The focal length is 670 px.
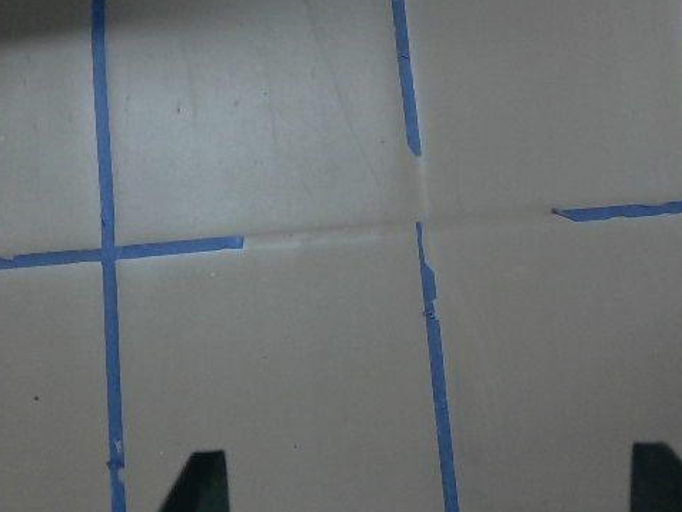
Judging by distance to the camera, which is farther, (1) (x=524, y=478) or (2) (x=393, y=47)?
(2) (x=393, y=47)

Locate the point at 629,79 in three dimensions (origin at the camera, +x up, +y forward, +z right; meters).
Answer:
(0.141, 0.513, 0.230)

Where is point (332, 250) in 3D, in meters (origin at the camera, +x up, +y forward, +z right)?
(0.004, 0.508, -0.006)

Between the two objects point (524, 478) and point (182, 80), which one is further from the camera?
point (182, 80)

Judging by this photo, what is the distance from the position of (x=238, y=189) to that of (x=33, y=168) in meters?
0.157

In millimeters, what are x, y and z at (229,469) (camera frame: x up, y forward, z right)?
(-155, 495, -80)

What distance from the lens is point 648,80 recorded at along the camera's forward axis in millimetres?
512

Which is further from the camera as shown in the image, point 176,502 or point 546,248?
point 546,248

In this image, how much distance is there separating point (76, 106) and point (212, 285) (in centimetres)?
17.7

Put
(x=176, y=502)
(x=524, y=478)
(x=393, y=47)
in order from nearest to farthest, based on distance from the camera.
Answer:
(x=176, y=502), (x=524, y=478), (x=393, y=47)

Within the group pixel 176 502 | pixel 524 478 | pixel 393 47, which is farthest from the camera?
pixel 393 47

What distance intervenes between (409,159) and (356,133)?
46mm

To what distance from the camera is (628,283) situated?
49.8 centimetres

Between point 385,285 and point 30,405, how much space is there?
0.274 metres

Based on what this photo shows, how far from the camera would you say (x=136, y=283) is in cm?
51.0

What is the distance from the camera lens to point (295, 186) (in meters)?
0.513

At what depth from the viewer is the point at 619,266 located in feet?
1.639

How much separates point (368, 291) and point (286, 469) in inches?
5.59

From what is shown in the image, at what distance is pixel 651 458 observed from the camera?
0.445ft

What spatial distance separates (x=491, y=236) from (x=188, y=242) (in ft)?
0.757

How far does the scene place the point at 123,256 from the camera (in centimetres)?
51.2

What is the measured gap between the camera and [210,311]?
1.660ft

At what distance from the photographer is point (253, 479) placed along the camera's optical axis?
19.45 inches
